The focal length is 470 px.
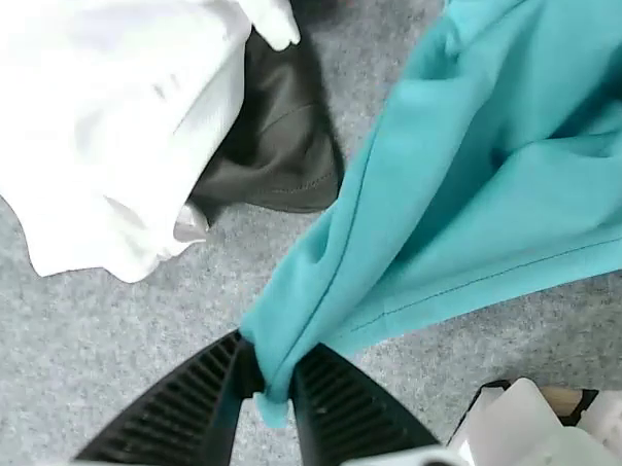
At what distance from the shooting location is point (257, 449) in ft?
0.93

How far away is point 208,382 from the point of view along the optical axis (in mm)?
98

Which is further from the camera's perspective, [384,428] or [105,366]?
[105,366]

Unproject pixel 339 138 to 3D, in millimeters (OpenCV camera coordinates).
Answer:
(14, -46, 227)

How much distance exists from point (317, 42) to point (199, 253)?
126 millimetres

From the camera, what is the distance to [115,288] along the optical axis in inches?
10.79

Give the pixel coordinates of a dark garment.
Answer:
(285, 153)

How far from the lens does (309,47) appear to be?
21.8 cm

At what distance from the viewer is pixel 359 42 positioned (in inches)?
8.46

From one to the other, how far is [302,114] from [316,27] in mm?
41

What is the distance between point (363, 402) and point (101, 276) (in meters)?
0.22

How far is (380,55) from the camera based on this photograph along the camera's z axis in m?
0.21

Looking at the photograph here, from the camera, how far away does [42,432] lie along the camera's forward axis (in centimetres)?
31.6

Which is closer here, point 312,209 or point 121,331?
point 312,209

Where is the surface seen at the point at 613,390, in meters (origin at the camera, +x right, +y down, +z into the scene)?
(0.150, 0.078, 0.239)

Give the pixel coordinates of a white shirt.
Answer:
(100, 118)

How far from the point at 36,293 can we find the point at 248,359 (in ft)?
0.75

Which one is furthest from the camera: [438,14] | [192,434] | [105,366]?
[105,366]

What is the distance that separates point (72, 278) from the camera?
27.7 centimetres
